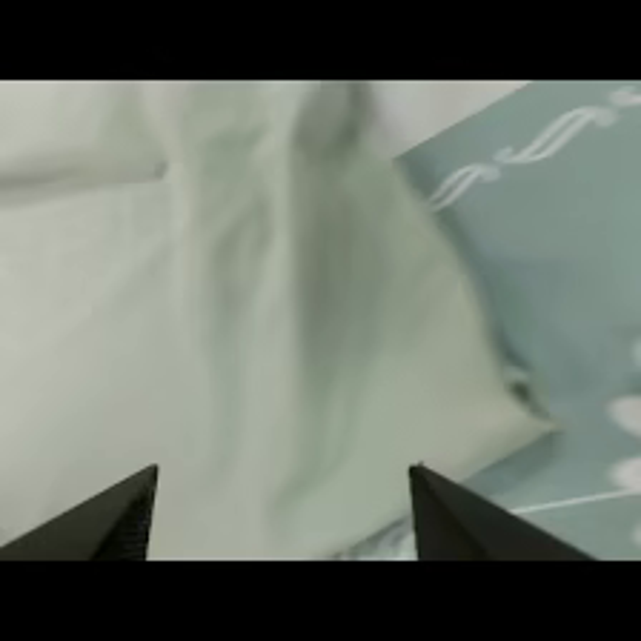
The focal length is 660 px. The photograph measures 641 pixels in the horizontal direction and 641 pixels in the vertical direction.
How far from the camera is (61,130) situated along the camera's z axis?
1.154ft

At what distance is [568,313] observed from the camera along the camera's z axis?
8.56 inches

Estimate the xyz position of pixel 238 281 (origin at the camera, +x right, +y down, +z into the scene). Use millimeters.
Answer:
(-18, -34, 302)

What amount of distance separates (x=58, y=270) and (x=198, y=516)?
0.161 meters

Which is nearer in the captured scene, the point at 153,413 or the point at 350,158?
the point at 350,158

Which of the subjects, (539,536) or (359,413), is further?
(359,413)

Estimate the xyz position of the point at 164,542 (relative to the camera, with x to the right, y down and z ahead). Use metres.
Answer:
(-0.064, 0.105, 0.371)

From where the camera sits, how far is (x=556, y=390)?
0.224 meters

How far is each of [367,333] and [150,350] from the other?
13.2 centimetres

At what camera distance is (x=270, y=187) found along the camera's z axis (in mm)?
280

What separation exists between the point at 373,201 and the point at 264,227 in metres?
0.054

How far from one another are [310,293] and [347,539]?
110 mm

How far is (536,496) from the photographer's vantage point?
9.30 inches

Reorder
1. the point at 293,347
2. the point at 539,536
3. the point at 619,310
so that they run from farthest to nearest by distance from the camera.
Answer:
the point at 293,347 > the point at 619,310 > the point at 539,536

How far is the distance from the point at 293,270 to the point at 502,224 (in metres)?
0.091

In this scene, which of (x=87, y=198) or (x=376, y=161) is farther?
(x=87, y=198)

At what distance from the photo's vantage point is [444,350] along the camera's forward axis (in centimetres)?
24.7

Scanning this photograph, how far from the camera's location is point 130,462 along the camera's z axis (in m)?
0.375

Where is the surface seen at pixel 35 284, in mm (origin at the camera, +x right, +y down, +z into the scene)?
(-144, -43, 391)

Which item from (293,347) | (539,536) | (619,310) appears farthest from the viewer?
(293,347)

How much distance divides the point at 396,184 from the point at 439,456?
0.106 m

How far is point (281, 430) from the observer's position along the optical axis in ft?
0.994

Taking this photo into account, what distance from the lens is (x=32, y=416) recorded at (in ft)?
1.373
